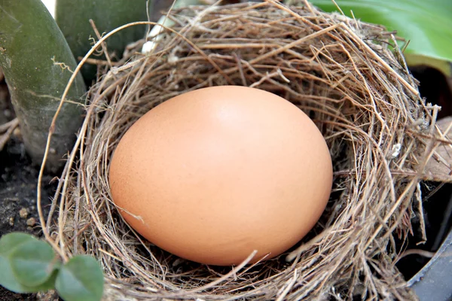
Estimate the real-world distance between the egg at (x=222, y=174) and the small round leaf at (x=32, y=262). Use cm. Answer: about 5.5 cm
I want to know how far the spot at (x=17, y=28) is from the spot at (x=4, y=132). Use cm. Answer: about 5.8 cm
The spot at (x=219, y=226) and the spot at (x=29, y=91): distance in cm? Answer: about 6.7 cm
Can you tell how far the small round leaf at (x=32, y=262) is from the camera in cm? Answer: about 13.3 cm
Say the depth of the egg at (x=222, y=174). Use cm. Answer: about 16.5 cm
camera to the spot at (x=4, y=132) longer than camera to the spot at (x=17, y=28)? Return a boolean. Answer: true
